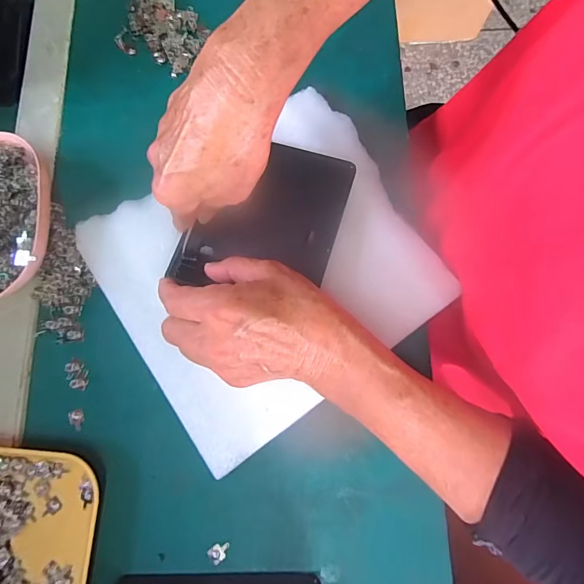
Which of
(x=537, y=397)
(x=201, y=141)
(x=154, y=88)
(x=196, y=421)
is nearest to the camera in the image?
(x=201, y=141)

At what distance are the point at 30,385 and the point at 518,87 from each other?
396 millimetres

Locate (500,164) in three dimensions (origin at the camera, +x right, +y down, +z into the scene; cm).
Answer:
(12.7, -8.0, 24.3)

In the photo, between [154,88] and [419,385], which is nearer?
[419,385]

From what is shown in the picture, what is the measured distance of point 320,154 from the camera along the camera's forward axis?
1.039 feet

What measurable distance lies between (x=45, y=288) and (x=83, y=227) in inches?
2.11

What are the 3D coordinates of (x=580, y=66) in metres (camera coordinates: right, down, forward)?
(0.142, -0.112, 0.189)

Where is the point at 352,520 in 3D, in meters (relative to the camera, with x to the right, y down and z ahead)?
(0.041, 0.153, 0.313)

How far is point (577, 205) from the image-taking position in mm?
201

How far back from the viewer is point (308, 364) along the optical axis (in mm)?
260

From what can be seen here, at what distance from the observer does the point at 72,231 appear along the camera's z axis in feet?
1.058

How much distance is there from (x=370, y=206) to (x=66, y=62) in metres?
0.302

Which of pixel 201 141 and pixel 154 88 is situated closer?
pixel 201 141

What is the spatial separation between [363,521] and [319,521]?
0.030m

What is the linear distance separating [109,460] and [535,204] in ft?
1.067

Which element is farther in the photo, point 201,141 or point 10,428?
point 10,428

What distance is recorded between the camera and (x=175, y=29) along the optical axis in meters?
0.337

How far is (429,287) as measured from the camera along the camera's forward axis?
0.314 m

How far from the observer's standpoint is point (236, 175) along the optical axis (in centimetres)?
22.4

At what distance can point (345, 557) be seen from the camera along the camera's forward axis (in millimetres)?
314

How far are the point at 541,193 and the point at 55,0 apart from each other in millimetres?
440

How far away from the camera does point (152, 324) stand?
314 mm

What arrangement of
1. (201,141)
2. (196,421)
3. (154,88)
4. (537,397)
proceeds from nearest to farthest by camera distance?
(201,141), (537,397), (196,421), (154,88)
